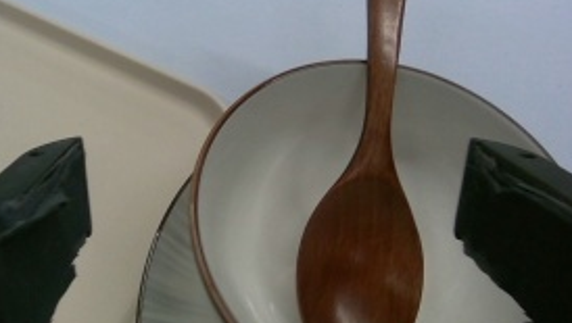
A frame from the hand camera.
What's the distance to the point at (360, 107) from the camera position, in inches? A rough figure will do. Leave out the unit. 7
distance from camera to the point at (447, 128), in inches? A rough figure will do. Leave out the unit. 7
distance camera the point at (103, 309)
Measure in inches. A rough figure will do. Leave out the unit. 7
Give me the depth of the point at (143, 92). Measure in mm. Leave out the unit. 226
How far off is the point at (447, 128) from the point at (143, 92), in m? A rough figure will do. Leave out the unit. 0.14
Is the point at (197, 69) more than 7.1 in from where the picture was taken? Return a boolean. true
